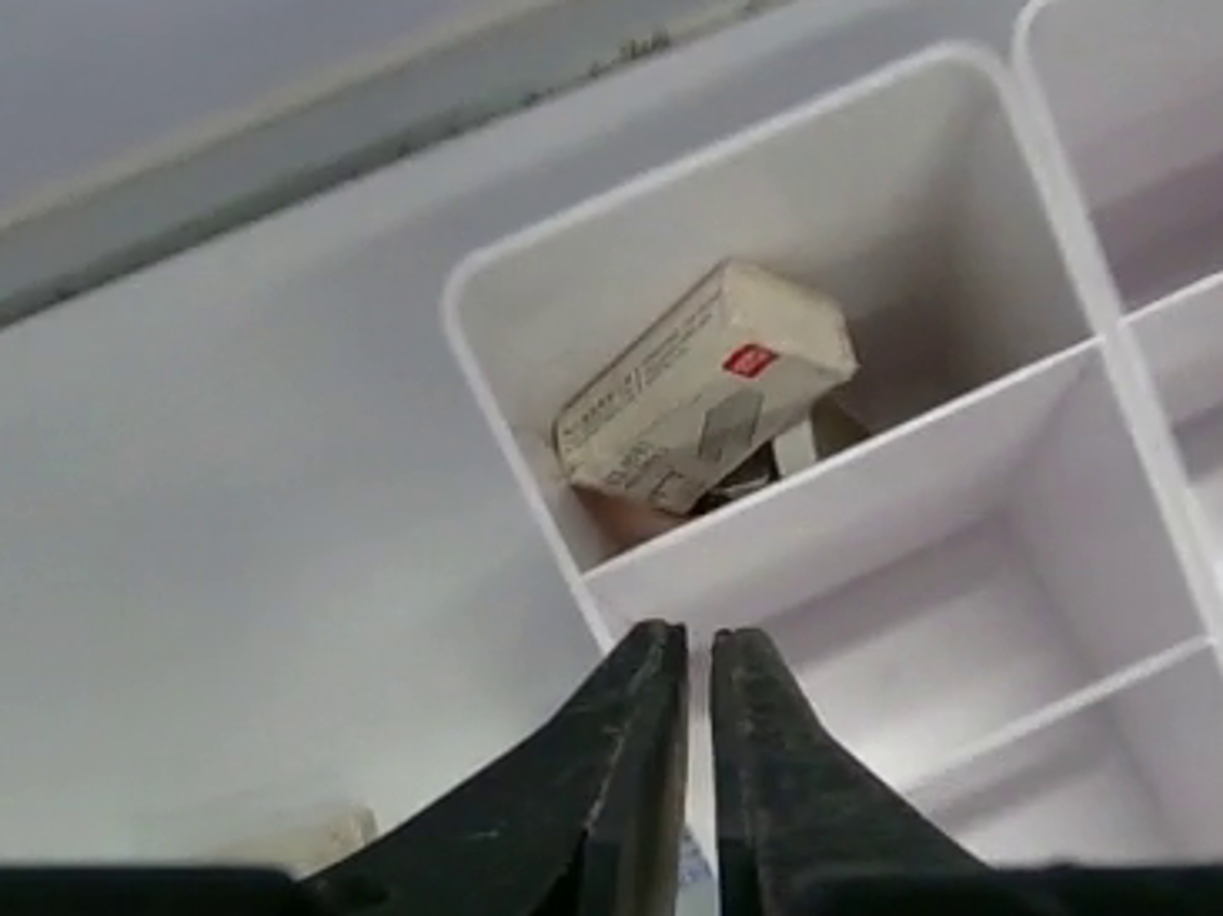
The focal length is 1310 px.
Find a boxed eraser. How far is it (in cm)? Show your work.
Pixel: (703, 396)
Opposite edges: (586, 491), (819, 290)
Size in pixels = sqrt((819 - 586)^2 + (491 - 290)^2) = 308 px
Real size ≈ 5.9 cm
Depth = focal length * real size / size in pixels = 1310 * 5.9 / 308 = 25.1 cm
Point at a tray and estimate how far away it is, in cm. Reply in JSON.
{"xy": [770, 135], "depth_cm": 20.1}
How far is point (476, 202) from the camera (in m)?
0.349
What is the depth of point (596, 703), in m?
0.117
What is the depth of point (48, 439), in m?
0.340
